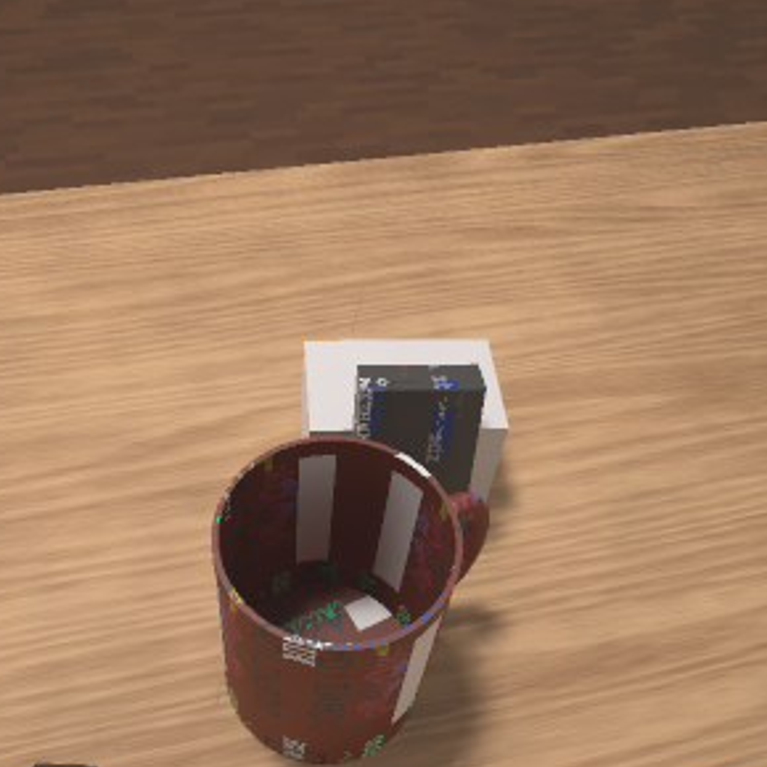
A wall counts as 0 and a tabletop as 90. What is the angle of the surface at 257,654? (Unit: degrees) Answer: About 1°
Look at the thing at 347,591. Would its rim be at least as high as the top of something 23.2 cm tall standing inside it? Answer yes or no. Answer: No
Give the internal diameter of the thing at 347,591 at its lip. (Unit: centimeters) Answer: About 8.5 cm
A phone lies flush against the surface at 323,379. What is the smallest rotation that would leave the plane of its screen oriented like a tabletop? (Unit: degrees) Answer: About 0°
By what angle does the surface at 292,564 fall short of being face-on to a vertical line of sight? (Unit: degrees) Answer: About 89°
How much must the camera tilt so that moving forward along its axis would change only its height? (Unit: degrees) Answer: About 42°
